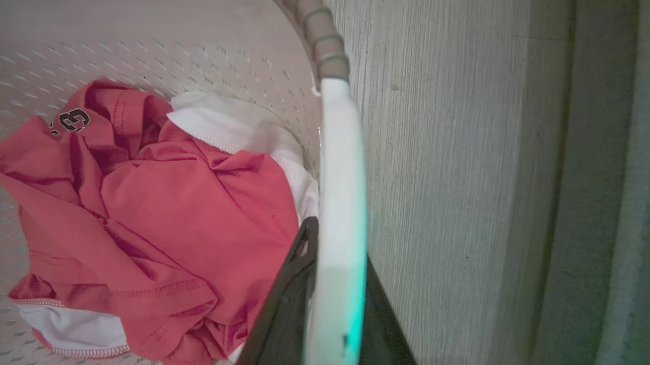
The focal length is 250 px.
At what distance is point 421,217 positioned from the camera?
21.5cm

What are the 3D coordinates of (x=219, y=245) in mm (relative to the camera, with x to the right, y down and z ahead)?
(-68, 42, 162)

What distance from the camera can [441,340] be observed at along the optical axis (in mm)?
216

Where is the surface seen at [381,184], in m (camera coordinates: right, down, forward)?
(0.050, 0.004, 0.218)

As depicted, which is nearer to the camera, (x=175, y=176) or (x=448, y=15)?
(x=175, y=176)

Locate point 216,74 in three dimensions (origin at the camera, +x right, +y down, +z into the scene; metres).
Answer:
(-0.067, -0.066, 0.155)

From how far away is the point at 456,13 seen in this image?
0.679 feet

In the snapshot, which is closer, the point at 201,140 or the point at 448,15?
the point at 201,140

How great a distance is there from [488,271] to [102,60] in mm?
321

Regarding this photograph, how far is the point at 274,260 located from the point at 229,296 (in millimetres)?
37

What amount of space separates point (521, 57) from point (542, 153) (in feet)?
0.266

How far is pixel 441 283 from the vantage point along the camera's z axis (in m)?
0.214

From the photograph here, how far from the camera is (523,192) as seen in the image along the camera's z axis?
0.671 feet

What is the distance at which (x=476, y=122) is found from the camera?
20.8cm

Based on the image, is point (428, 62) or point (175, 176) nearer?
point (175, 176)

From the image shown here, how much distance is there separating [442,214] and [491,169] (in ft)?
0.182

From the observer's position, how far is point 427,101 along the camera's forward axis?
21.2 centimetres

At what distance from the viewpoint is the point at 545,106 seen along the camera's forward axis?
199 millimetres

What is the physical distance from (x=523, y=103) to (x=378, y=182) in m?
0.135

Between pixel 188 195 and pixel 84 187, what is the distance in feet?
0.245

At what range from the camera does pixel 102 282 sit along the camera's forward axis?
16.3 cm
